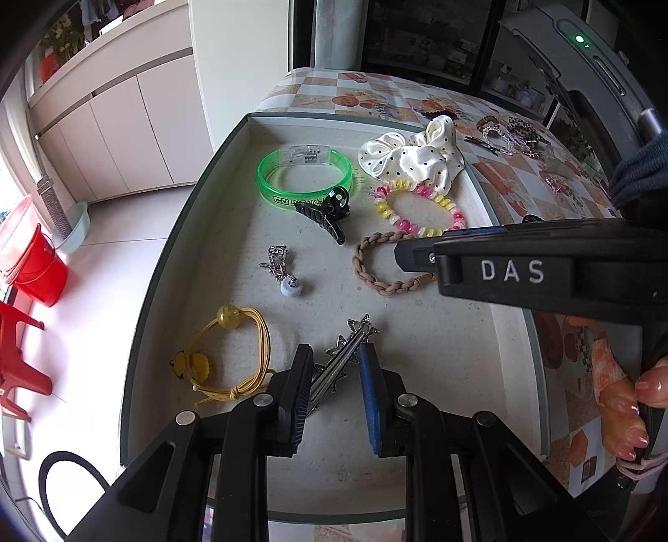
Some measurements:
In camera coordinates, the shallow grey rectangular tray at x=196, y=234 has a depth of 14.9 centimetres.
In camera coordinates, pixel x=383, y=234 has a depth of 16.8 centimetres.
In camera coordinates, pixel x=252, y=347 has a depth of 13.0 centimetres.
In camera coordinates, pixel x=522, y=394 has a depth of 11.2 centimetres.
